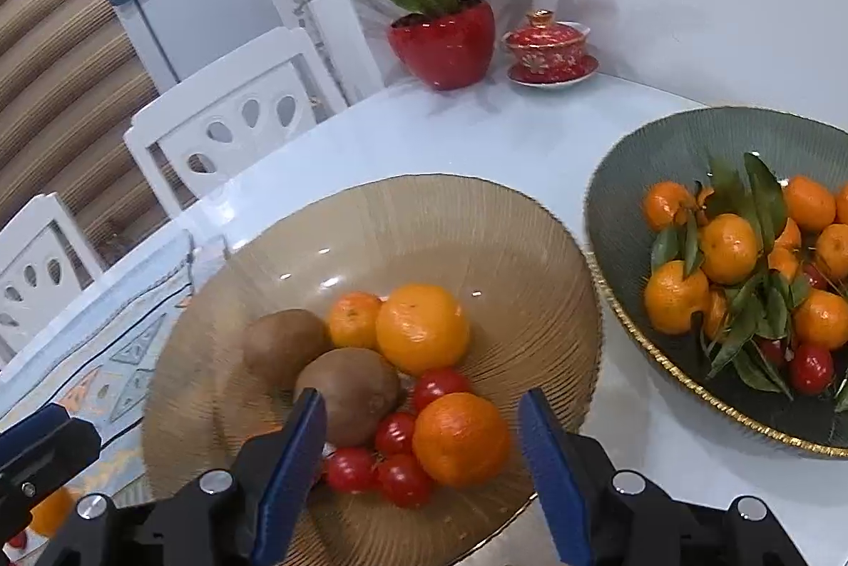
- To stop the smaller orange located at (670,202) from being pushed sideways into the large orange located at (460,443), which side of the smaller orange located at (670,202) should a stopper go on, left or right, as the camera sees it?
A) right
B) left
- B)
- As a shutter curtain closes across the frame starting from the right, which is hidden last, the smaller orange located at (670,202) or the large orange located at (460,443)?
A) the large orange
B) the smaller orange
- A)
